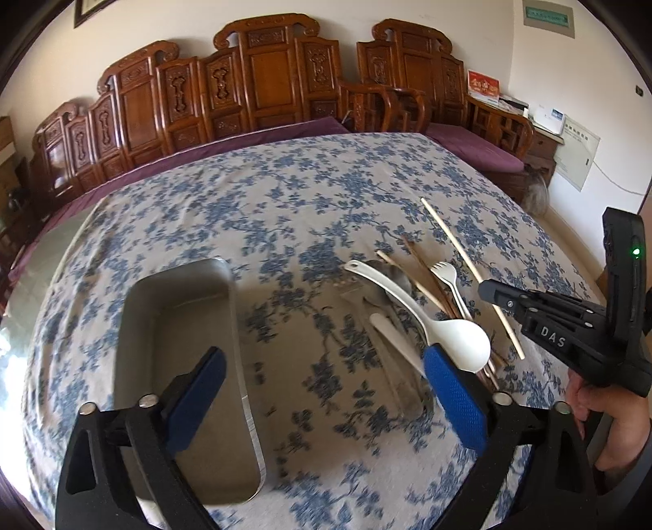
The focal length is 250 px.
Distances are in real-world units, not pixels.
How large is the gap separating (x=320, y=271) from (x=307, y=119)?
1.109 meters

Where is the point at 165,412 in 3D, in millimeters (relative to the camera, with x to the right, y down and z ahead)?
(-54, 46, 63)

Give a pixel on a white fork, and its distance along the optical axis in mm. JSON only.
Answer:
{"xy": [446, 277], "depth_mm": 243}

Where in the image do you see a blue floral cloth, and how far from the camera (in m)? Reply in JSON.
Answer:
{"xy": [326, 195], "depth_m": 0.384}

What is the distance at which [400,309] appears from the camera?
24.4cm

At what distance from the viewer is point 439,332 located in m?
0.215

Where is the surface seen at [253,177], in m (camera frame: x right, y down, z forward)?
(-0.140, -0.193, 0.443)

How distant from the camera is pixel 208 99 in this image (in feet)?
2.904

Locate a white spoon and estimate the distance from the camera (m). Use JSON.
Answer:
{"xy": [460, 342], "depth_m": 0.202}

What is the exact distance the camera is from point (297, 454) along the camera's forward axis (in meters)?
0.158

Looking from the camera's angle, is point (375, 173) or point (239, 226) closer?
point (239, 226)

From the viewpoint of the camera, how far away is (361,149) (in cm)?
52.1

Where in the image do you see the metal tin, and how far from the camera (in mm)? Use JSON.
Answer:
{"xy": [183, 326], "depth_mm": 231}

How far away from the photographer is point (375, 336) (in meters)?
0.226

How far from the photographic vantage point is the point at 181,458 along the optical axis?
14.5 centimetres

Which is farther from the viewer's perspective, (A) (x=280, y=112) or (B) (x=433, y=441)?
(A) (x=280, y=112)

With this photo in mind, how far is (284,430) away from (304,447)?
21mm

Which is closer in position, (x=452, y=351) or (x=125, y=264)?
(x=452, y=351)

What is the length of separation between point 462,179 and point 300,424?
517 mm

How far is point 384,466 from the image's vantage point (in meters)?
0.148

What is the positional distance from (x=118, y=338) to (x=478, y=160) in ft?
3.690
